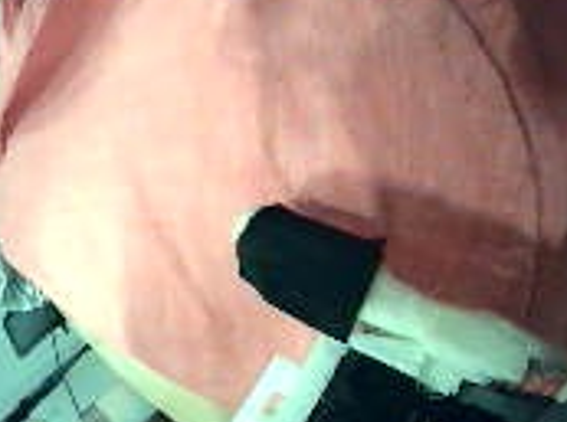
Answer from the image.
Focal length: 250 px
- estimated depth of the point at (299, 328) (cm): 7.8
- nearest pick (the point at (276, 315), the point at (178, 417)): point at (276, 315)
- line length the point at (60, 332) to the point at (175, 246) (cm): 252.5
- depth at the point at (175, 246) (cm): 9.1
